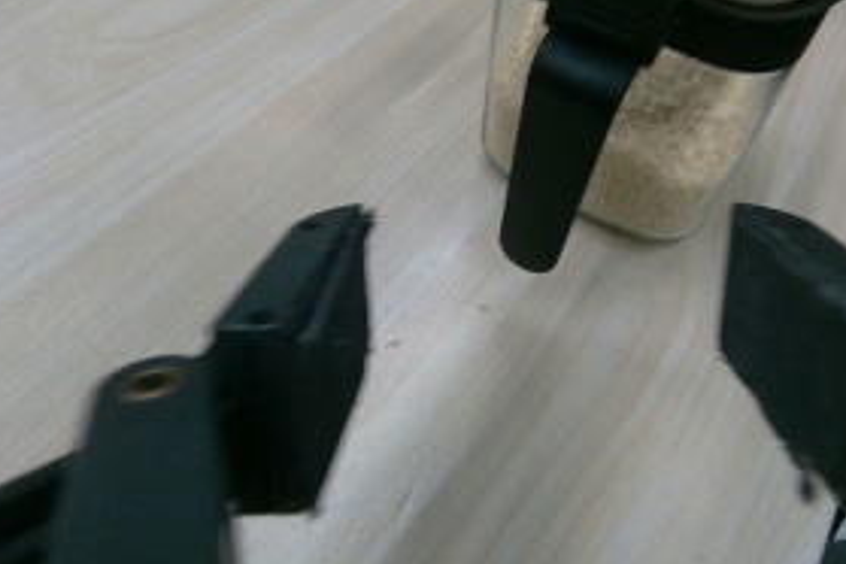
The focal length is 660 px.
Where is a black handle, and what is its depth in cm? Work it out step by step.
Pixel: (580, 74)
Endpoints: (517, 136), (593, 168)
Size in pixels = √((593 − 517)² + (168 − 136)²) = 82 px
Actual size ≈ 1.7 cm
Depth = focal length × actual size / size in pixels = 660 × 1.7 / 82 = 13.7 cm
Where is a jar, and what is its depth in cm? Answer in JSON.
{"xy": [695, 104], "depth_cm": 15.1}
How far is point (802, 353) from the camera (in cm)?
8.0
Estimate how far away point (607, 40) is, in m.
0.124
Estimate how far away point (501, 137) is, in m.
0.188
